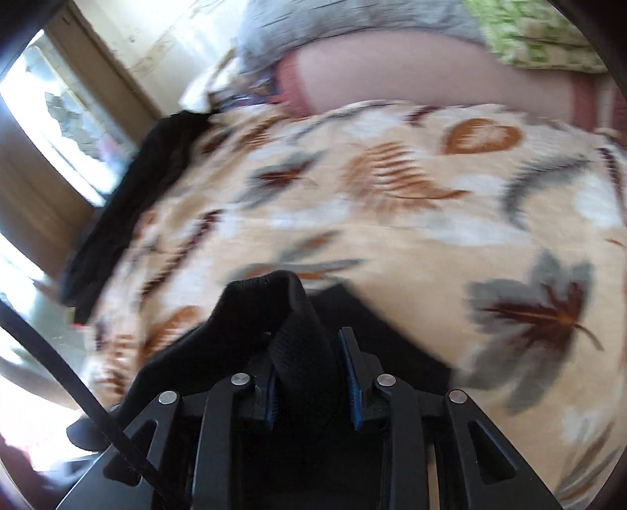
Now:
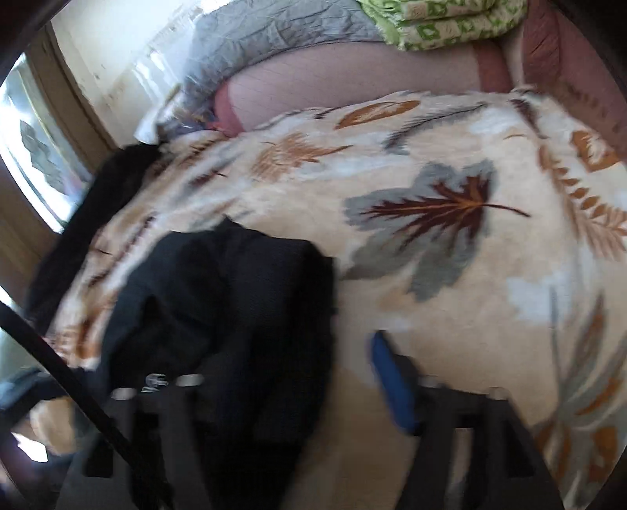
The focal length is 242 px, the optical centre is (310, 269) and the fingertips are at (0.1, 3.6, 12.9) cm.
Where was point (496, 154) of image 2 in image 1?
[597, 258]
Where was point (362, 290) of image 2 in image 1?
[473, 398]
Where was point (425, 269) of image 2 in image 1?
[522, 387]
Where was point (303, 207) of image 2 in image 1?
[428, 280]
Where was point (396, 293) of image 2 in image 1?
[497, 405]
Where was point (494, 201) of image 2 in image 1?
[583, 322]
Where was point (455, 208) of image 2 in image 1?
[556, 323]
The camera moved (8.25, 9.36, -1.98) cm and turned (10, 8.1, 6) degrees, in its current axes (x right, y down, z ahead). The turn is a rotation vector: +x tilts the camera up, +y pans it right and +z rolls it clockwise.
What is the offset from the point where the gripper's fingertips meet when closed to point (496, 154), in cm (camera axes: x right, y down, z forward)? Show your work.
Same point in image 1: (597, 258)
Lens distortion: too large to triangulate
Depth by eye ≈ 16.4 cm
Right of the camera ≈ 18.3 cm
Down from the camera ≈ -11.4 cm
Offset = (right, down, depth) - fingertips = (18.3, -11.4, 16.4) - (0.1, 3.6, 12.9) = (18.2, -15.0, 3.5) cm
Between the fingers? no
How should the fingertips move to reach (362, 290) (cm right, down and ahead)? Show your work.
Same point in image 1: (473, 398)
Lens distortion: too large to triangulate
Depth by eye ≈ 14.7 cm
Right of the camera = (x - centre x) · depth / focal length = (362 - 310) · 14.7 / 242 = 3.2 cm
Down from the camera = (y - centre y) · depth / focal length = (290 - 269) · 14.7 / 242 = 1.3 cm
Offset = (right, down, depth) - fingertips = (3.2, 1.3, 14.7) - (0.1, 3.6, 12.9) = (3.1, -2.3, 1.8) cm
Between the fingers? no
